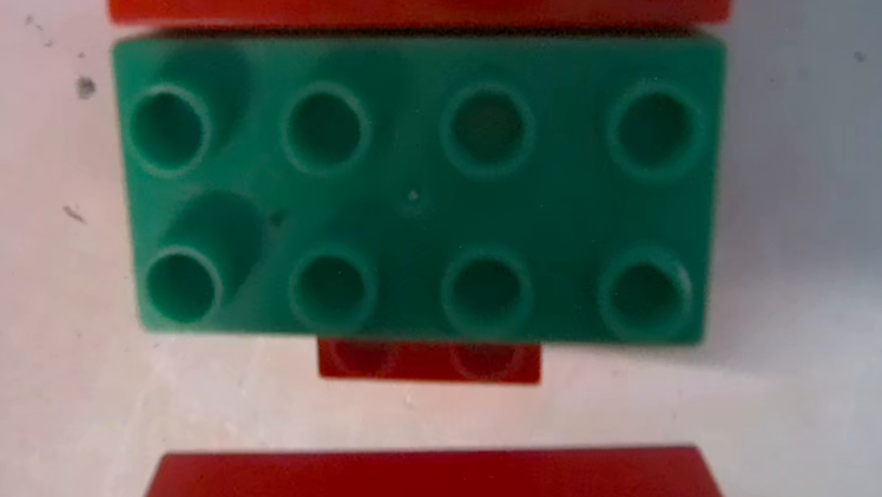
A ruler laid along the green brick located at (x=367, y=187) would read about 6.0 cm.
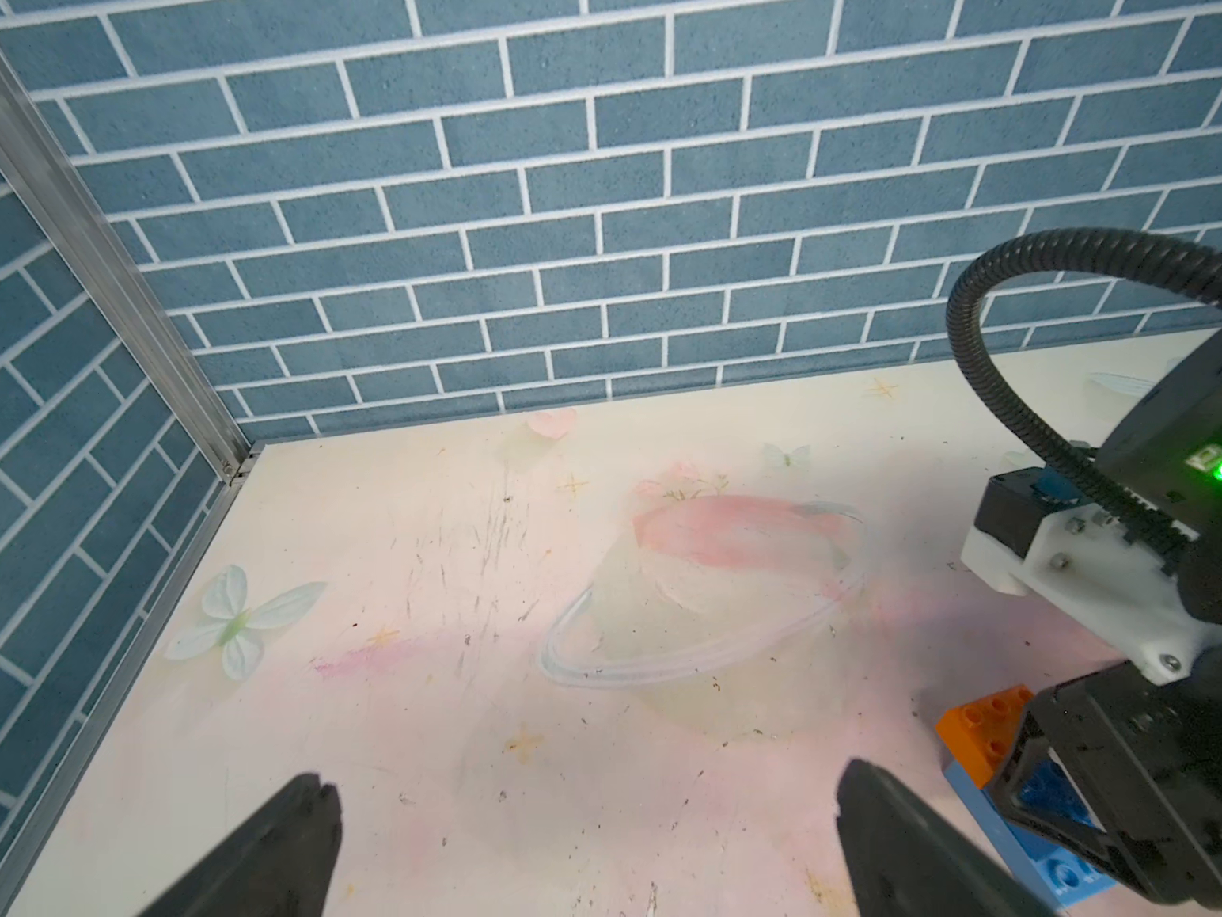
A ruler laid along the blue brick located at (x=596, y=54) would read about 11.5 cm.
